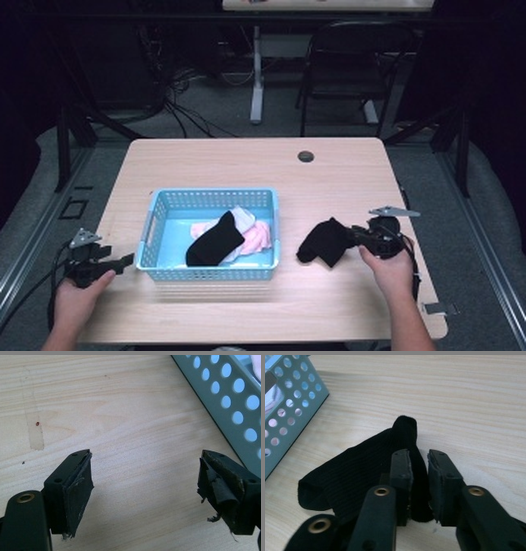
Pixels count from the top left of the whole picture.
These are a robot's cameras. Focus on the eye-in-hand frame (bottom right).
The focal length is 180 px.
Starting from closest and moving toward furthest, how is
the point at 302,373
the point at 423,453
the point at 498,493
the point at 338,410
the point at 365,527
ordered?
the point at 365,527
the point at 498,493
the point at 423,453
the point at 302,373
the point at 338,410

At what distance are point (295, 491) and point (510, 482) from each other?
0.705 feet

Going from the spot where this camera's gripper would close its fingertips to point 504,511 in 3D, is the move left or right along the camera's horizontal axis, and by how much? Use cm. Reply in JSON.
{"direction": "right", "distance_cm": 2.3}

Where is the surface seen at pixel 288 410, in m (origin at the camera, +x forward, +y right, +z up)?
(0.213, -0.126, 0.051)

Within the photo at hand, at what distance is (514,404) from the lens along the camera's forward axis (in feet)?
0.620

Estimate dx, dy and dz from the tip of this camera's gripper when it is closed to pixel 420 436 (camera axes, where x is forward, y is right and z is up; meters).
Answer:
(0.084, 0.014, 0.025)

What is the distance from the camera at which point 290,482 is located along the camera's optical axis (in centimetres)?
20.4

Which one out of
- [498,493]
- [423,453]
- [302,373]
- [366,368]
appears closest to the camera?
[498,493]

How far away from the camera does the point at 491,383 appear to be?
0.690 feet

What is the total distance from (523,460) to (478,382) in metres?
0.112

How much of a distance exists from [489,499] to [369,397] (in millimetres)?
214

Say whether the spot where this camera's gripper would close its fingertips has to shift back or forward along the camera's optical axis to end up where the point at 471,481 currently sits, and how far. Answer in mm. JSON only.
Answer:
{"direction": "forward", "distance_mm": 48}

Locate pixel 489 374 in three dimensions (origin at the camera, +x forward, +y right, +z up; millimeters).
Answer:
(218, 119, 100)

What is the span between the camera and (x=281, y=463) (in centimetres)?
22.1

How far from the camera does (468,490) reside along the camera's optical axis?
0.233 ft

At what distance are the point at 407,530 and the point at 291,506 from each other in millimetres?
124

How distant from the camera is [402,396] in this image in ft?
0.763

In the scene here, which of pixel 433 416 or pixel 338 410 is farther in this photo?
pixel 338 410

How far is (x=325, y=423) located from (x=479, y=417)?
19.1 cm

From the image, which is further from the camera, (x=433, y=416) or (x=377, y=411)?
(x=377, y=411)

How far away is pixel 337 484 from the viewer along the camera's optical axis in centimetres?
15.4

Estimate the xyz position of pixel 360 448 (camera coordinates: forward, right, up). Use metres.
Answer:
(0.179, -0.035, 0.004)

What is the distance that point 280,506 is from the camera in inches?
7.50

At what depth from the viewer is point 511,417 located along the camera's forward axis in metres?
0.182

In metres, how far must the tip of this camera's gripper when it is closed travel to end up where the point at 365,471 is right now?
0.066

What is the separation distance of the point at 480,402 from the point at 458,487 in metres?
0.162
